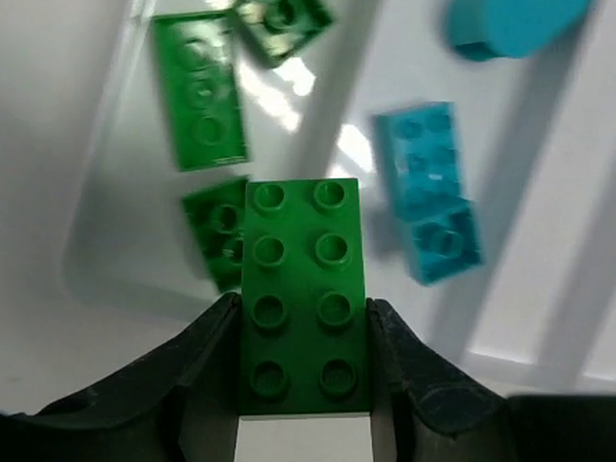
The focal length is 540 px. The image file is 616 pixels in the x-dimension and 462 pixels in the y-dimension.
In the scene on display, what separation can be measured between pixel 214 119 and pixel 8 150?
0.087m

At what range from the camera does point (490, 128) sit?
0.279 metres

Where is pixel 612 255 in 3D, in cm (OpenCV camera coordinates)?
(18.6, 1.5, 31.9)

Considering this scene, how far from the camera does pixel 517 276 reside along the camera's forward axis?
0.305 meters

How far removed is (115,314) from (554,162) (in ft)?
0.799

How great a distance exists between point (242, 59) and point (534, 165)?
0.149 meters

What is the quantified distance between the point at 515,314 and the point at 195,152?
0.204 metres

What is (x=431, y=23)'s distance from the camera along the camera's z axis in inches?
10.18

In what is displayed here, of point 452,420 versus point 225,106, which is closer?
point 452,420

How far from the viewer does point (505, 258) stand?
30.0 cm

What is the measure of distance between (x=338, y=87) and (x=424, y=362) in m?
0.184

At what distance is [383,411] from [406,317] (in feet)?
0.649

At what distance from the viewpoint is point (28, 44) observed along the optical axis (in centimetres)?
22.4

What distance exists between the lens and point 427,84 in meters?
0.265

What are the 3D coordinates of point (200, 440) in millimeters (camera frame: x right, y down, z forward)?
(-18, 36, 91)

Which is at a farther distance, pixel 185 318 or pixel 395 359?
pixel 185 318

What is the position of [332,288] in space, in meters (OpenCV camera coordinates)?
(0.006, 0.015, 0.138)

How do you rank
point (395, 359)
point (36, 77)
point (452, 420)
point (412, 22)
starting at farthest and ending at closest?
point (412, 22)
point (36, 77)
point (395, 359)
point (452, 420)

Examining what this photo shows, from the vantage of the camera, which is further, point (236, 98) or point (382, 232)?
point (382, 232)

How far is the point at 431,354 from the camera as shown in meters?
0.099

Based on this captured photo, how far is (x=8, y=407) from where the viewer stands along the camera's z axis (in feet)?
0.840

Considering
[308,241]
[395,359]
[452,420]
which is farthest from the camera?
[308,241]

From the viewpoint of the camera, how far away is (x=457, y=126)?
27.4cm
